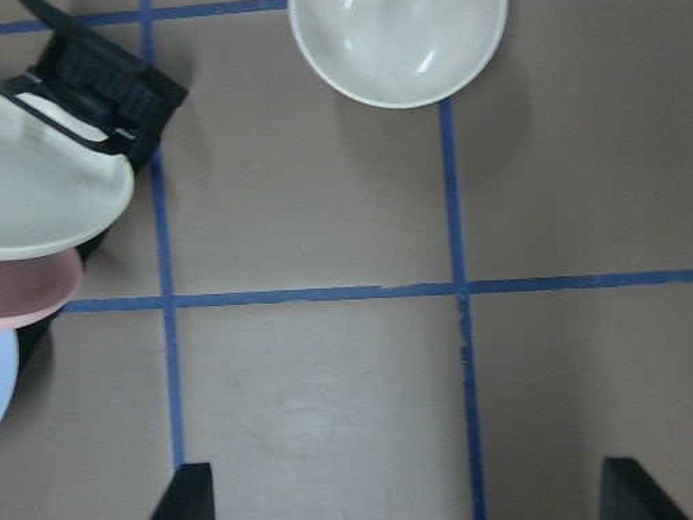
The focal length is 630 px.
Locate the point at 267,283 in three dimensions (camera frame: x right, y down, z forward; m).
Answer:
(-0.064, 0.019, 0.514)

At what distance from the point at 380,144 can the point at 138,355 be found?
0.26 meters

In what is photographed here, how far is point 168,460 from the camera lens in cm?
52.3

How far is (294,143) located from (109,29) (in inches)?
7.23

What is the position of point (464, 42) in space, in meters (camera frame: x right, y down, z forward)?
(0.088, -0.162, 0.467)

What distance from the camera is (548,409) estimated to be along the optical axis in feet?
1.63

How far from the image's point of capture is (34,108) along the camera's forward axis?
1.587 feet

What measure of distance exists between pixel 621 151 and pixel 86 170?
418 millimetres

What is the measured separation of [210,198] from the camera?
0.52 metres

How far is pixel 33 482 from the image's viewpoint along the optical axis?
0.53m

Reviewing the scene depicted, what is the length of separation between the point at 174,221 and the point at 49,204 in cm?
9.9

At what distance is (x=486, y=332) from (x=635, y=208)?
0.15 meters

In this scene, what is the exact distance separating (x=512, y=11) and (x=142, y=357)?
41.0 cm

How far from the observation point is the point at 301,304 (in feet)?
1.68

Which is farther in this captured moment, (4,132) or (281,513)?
(281,513)

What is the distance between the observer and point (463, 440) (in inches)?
19.78

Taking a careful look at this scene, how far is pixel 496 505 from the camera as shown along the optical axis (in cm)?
50.1

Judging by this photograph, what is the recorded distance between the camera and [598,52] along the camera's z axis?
0.49 meters

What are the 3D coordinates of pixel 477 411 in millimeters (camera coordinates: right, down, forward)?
(103, 120, 501)
